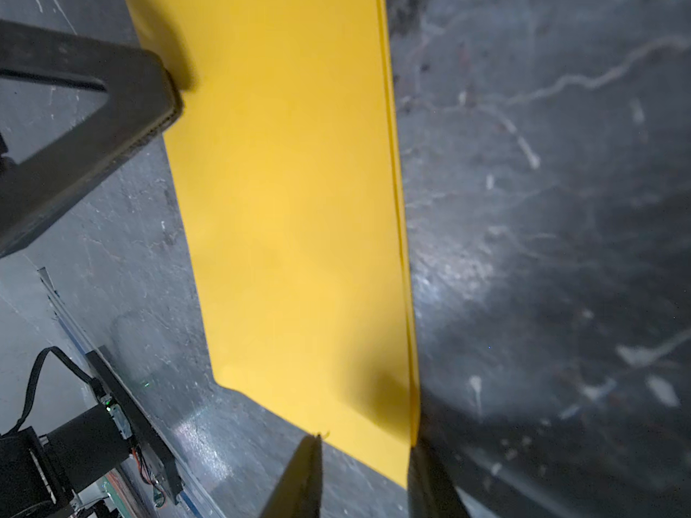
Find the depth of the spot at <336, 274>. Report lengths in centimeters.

Maybe 9.4 cm.

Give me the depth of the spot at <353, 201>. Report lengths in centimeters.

8.2 cm from the camera.

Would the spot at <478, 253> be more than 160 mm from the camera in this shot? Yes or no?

no

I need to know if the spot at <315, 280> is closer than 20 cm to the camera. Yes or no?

yes

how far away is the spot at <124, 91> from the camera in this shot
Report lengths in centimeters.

Estimated at 10.0 cm.

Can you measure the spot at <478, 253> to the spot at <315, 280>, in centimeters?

Roughly 4.7 cm in a straight line.

